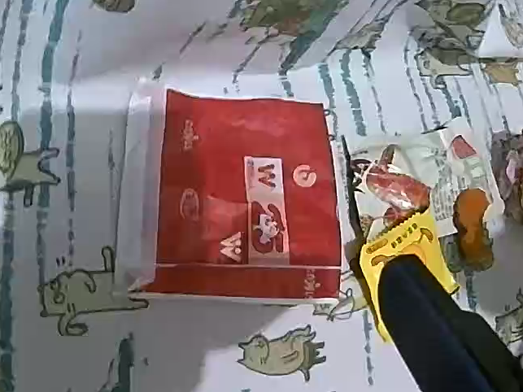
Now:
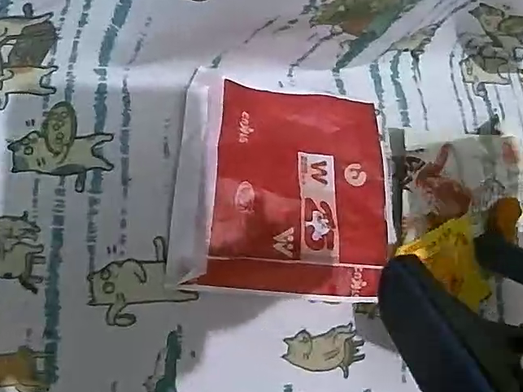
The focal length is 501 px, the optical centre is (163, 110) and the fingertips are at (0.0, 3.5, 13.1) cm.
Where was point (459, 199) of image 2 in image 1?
[418, 195]
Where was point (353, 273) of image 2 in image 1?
[305, 275]
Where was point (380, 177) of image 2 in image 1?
[331, 177]
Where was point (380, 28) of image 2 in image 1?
[318, 27]
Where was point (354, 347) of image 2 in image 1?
[314, 350]
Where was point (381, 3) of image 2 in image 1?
[310, 1]
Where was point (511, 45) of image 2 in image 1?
[463, 34]
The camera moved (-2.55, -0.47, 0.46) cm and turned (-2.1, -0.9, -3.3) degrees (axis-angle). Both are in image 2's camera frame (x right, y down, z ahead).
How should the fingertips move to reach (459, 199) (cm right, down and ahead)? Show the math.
Match in image 1: (418, 195)
Lens distortion: too large to triangulate
Depth by eye ~ 25.1 cm
Right of the camera ~ 17.2 cm
Down from the camera ~ 5.2 cm
Offset = (right, down, depth) - fingertips = (17.2, 5.2, 25.1) - (0.0, 3.5, 13.1) = (17.2, 1.7, 12.0) cm
Between the fingers? no
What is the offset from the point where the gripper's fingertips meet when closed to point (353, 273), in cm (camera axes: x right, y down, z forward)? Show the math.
Match in image 1: (305, 275)
Lens distortion: too large to triangulate
Depth by eye ~ 22.6 cm
Right of the camera ~ 9.4 cm
Down from the camera ~ 8.1 cm
Offset = (right, down, depth) - fingertips = (9.4, 8.1, 22.6) - (0.0, 3.5, 13.1) = (9.4, 4.6, 9.5) cm
Between the fingers? no
